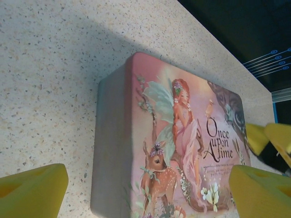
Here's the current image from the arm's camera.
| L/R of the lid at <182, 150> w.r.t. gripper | Right |
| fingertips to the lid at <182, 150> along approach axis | 9 centimeters |
